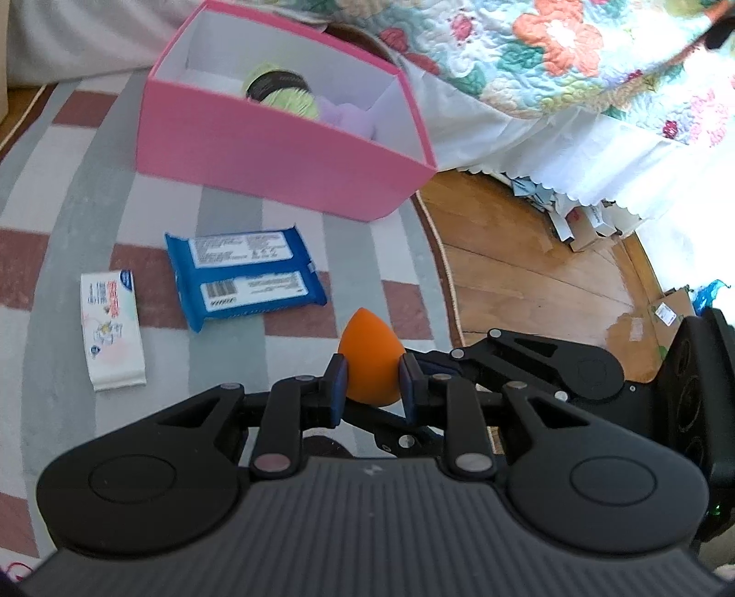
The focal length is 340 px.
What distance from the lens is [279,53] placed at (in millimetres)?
355

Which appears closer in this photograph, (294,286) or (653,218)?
(294,286)

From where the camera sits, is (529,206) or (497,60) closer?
(497,60)

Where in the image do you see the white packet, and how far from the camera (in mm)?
(113, 331), 178 mm

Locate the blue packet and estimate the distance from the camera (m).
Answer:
(246, 271), 0.261 m

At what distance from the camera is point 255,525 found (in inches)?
1.68

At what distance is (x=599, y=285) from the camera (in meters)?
0.921

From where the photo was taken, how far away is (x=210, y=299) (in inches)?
9.01

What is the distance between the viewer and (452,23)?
35.4cm

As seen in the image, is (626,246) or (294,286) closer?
(294,286)

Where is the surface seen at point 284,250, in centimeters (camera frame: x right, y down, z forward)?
(-7.5, -2.9, 29.6)

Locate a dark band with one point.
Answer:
(273, 82)

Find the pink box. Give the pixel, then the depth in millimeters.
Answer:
[285,156], 283 millimeters

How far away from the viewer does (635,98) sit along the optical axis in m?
0.465

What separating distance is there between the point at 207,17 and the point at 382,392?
17.16 inches

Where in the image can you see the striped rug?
(69, 193)

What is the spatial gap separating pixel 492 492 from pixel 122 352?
223 millimetres

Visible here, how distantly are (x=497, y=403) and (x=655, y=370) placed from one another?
1613 millimetres

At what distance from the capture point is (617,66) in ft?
1.179

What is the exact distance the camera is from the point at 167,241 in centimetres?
23.3

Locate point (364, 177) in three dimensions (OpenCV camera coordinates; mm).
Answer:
(-5, -104, 325)

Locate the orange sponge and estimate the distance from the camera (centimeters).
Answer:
(370, 363), 15.7 centimeters

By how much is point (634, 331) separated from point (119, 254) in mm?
1490
